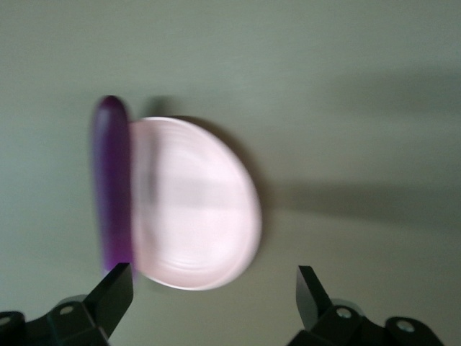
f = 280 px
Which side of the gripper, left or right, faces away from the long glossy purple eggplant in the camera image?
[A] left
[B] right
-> B
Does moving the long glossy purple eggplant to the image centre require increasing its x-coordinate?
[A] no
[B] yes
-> B
